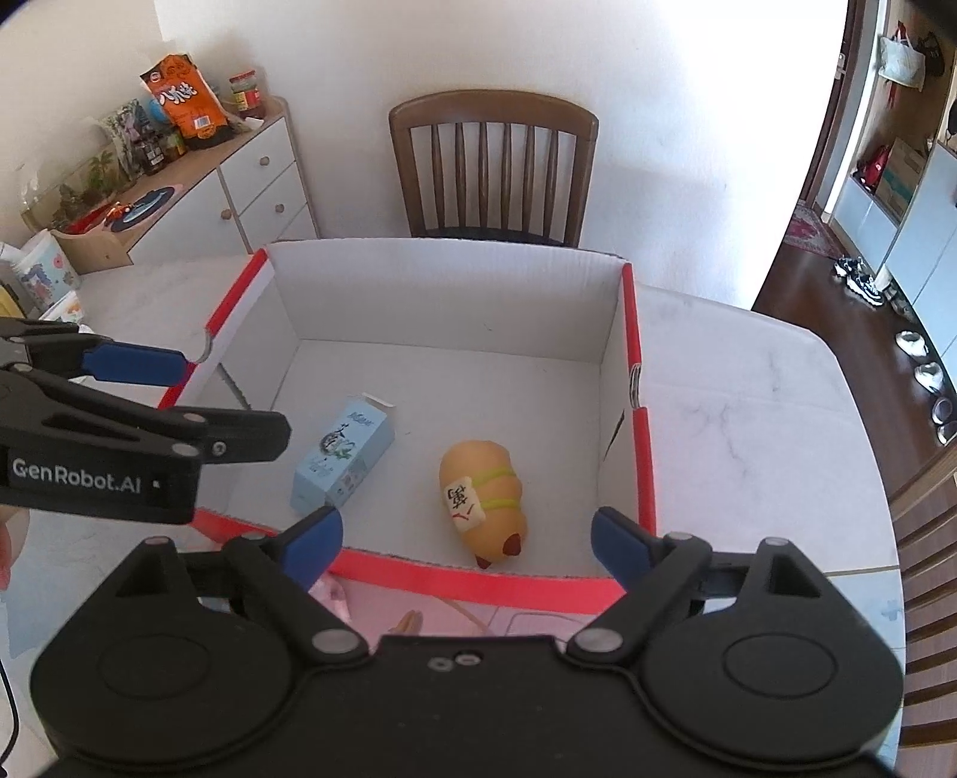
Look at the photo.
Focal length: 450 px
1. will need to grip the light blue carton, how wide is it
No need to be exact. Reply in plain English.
Looks like 4 centimeters.
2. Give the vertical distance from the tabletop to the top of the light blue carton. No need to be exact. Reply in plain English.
It reaches 4 centimeters.
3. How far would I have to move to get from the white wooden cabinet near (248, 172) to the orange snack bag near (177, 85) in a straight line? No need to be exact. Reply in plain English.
Roughly 29 centimeters in a straight line.
